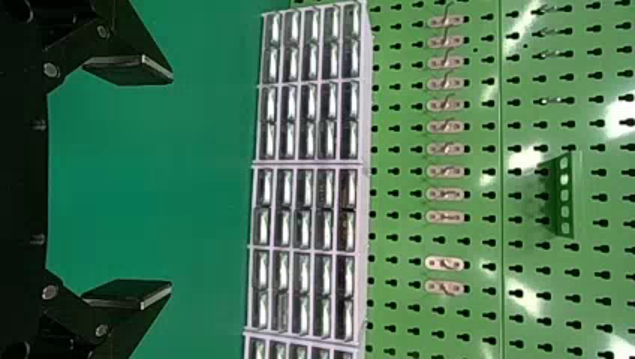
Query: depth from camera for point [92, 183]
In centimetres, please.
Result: 33.1
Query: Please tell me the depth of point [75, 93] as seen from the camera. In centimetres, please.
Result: 31.2
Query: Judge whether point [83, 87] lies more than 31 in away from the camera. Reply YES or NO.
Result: NO
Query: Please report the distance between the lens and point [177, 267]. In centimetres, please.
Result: 45.9
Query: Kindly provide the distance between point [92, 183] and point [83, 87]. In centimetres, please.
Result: 9.7
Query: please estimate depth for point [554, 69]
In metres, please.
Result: 0.668
